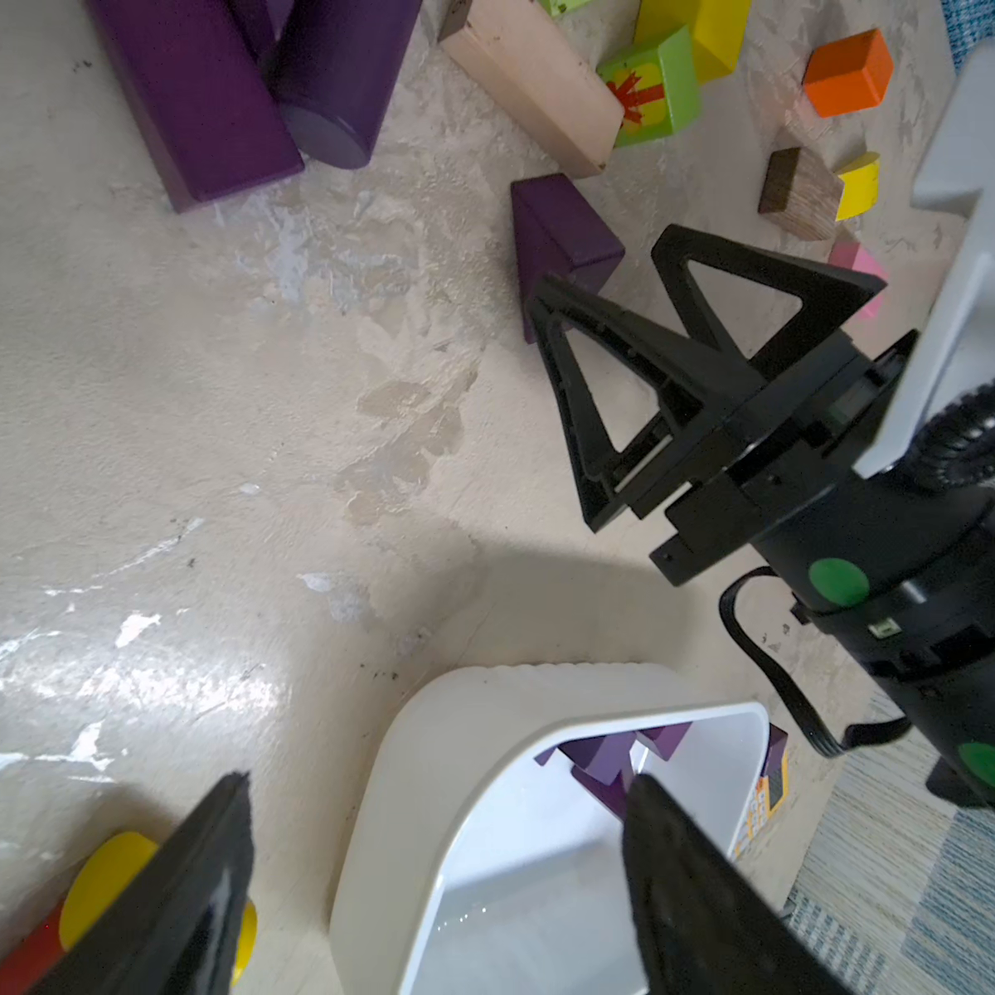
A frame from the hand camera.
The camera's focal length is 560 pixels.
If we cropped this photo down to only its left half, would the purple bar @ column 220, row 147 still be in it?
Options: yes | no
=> yes
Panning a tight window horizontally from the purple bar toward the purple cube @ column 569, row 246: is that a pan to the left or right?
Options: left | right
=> right
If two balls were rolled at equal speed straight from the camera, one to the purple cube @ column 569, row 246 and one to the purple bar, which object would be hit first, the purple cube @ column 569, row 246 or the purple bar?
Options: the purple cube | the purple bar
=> the purple bar
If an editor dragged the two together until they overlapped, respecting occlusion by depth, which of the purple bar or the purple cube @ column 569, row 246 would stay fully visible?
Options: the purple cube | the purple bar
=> the purple bar
